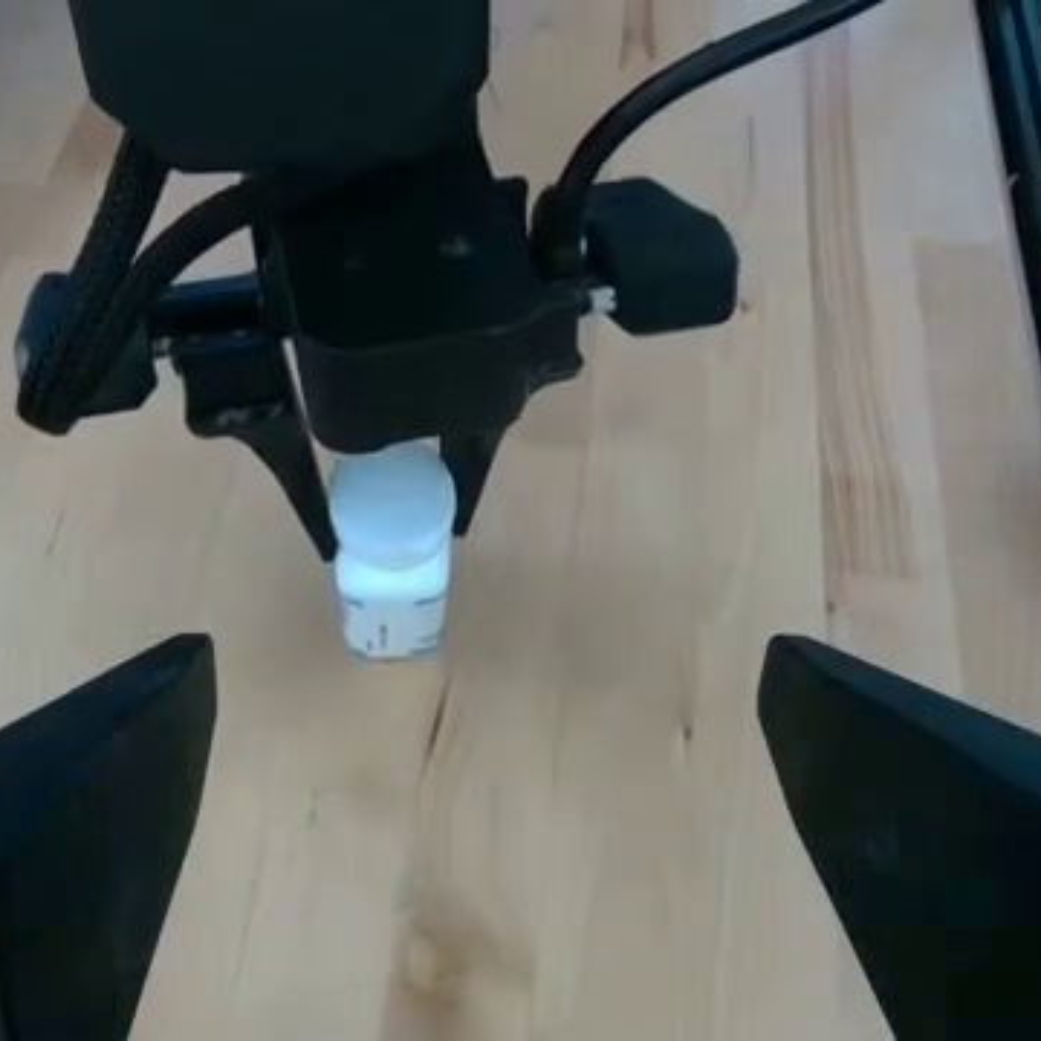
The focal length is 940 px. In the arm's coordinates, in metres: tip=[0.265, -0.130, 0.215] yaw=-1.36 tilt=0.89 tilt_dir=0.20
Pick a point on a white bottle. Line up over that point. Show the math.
White bottle: pixel (394, 487)
Spot straight below the gripper: (427, 948)
Offset right in the picture ≈ -0.011 m
Offset up in the picture ≈ 0.118 m
Picture right, in the arm's axes = (cos(yaw), sin(yaw)) = (cos(-1.36), sin(-1.36)) = (0.209, -0.978)
Picture up, in the arm's axes = (-sin(yaw), cos(yaw)) = (0.978, 0.209)
Move = offset right × picture right + offset up × picture up = -0.011 × (0.209, -0.978) + 0.118 × (0.978, 0.209) = (0.113, 0.035) m
Goal = tip + move = (0.265, -0.130) + (0.113, 0.035) = (0.378, -0.095) m
Distance to move = √(0.113² + 0.035²) = 0.118 m
Lined up already (within 0.02 m)? 0.118 ≥ 0.02, so no
